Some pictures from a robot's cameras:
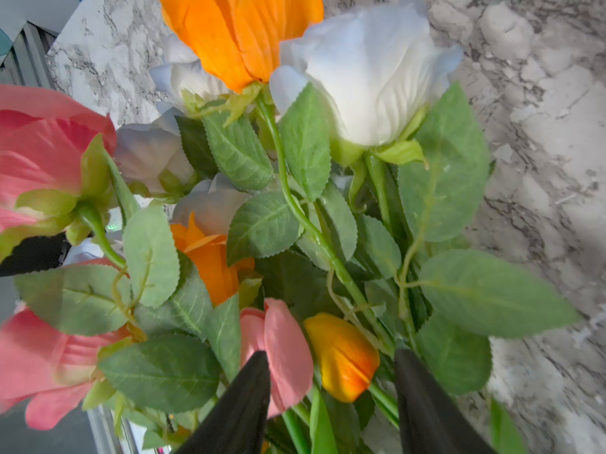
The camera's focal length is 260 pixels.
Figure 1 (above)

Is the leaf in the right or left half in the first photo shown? left
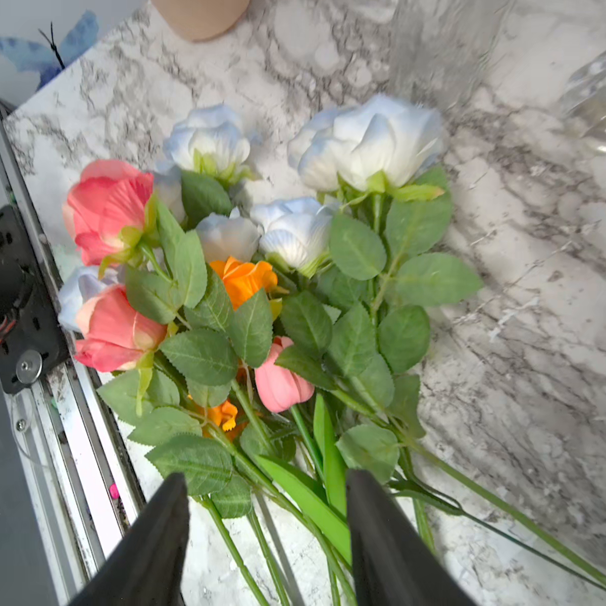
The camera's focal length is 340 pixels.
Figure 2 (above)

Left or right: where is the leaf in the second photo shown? left
